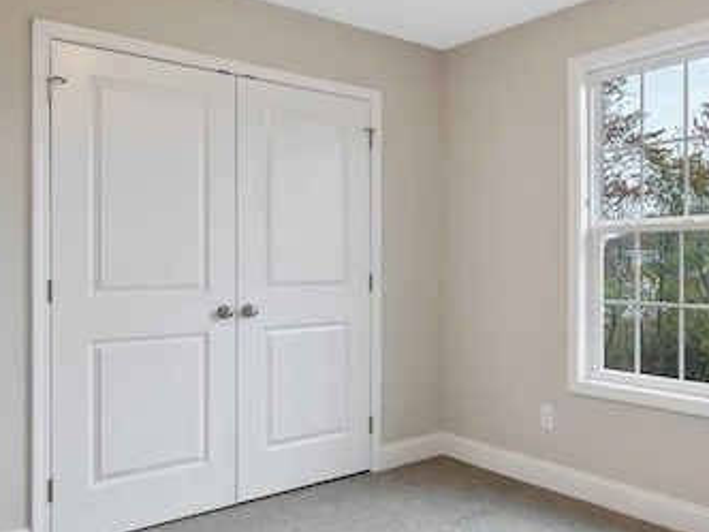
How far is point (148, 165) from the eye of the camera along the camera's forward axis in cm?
319

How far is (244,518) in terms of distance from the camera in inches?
128

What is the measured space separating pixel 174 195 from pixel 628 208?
2.10 m

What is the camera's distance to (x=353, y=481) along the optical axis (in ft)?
12.1

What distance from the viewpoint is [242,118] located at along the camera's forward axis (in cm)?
343

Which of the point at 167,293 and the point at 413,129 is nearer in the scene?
the point at 167,293

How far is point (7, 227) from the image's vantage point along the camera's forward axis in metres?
2.90

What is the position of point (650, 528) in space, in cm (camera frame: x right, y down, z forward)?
(129, 115, 284)

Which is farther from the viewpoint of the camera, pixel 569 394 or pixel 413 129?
pixel 413 129

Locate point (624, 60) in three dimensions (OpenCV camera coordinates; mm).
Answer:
(1274, -970, 3099)

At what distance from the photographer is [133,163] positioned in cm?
316

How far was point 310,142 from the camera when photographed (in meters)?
3.65

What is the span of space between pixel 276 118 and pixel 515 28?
53.5 inches

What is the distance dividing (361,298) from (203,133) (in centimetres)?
118

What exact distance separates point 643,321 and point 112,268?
2379 millimetres

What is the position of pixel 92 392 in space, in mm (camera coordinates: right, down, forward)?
(-1059, 525, 3092)

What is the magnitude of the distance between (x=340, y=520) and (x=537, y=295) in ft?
4.80

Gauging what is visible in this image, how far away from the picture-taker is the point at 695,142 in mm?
2870

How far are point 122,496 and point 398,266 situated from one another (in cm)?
179

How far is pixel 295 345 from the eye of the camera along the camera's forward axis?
3.62 m
